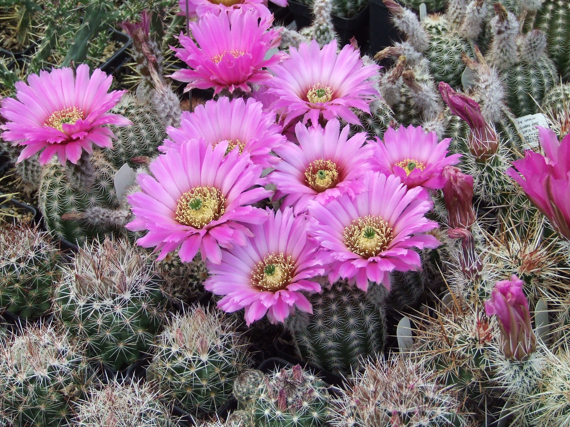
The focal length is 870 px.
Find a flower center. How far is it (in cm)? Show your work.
Location: (368, 236)
Endpoints: (344, 240), (391, 231)
Span in the image = √((391 - 344)² + (240 - 231)²) = 48 px
Real span ≈ 3.1 cm
Depth = focal length × real span / span in the image = 870 × 3.1 / 48 = 56.2 cm
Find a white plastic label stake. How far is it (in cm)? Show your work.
Location: (123, 180)
Endpoints: (117, 200), (128, 165)
Span in the image = √((128 - 117)² + (200 - 165)²) = 37 px
Real span ≈ 2.8 cm
Depth = focal length × real span / span in the image = 870 × 2.8 / 37 = 65.8 cm
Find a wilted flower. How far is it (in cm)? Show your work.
Location: (512, 317)
Endpoints: (503, 280), (521, 360)
Span in the image = √((521 - 503)² + (360 - 280)²) = 82 px
Real span ≈ 4.7 cm
Depth = focal length × real span / span in the image = 870 × 4.7 / 82 = 49.9 cm
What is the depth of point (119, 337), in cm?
60.8
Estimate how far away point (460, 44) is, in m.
0.763
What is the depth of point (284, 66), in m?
0.638
